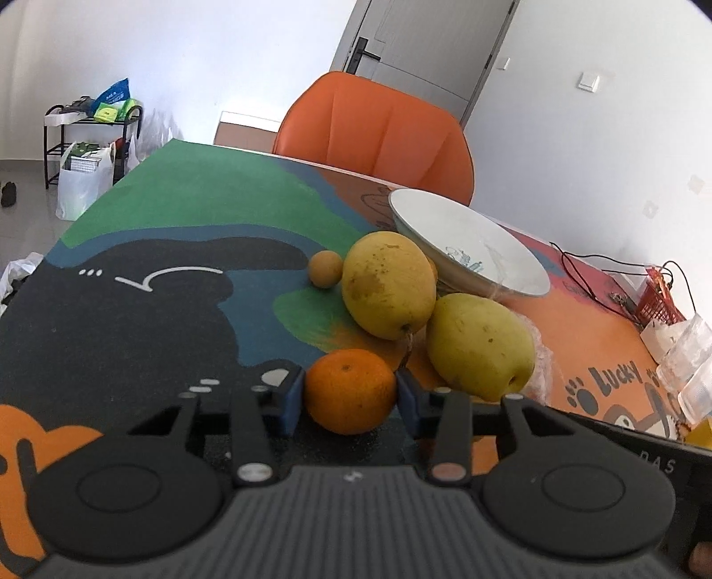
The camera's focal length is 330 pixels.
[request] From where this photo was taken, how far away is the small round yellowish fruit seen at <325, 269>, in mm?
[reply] 231
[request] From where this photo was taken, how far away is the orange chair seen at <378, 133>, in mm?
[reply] 718
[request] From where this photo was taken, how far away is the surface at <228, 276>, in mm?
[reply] 216
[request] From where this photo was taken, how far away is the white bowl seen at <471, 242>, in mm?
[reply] 395
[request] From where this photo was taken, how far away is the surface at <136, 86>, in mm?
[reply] 1276
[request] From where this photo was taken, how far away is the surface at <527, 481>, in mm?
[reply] 51
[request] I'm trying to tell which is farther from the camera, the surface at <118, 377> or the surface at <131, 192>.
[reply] surface at <131, 192>
